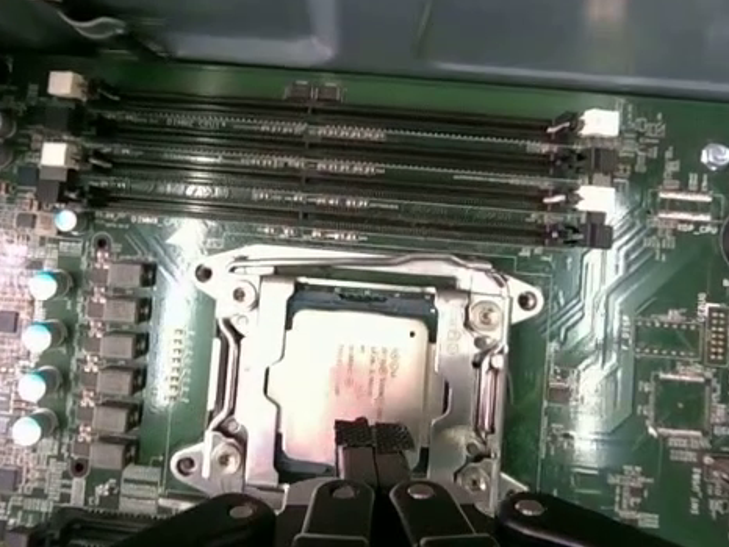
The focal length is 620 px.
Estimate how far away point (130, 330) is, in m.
0.18
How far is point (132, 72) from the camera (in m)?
0.19
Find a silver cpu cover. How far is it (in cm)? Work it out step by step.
Pixel: (332, 333)
Endpoints: (215, 371), (502, 387)
Size in pixels = sqrt((502 - 215)**2 + (387 - 371)**2) = 287 px
Physical size ~ 8.1 cm
Depth = focal length * physical size / size in pixels = 620 * 8.1 / 287 = 17.5 cm
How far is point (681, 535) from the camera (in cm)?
17.3
